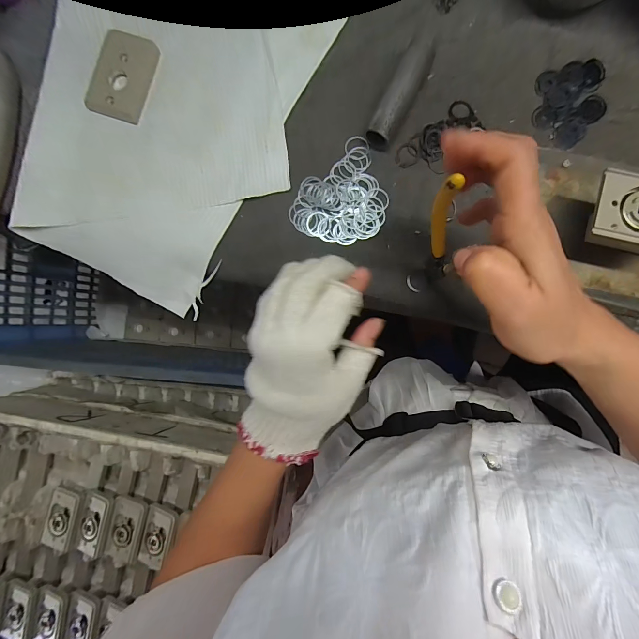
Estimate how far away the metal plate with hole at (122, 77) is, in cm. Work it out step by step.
Edges: (136, 35), (108, 117)
Actual span ≈ 8.3 cm
Span in pixels = √((136 - 108)² + (117 - 35)²) = 87 px
Focal length ≈ 330 px
Distance = focal length × actual span / span in pixels = 330 × 8.3 / 87 = 31.5 cm
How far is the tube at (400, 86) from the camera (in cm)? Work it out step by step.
Edges: (430, 36), (371, 148)
Actual span ≈ 11.5 cm
Span in pixels = √((430 - 371)² + (148 - 36)²) = 127 px
Distance = focal length × actual span / span in pixels = 330 × 11.5 / 127 = 29.9 cm
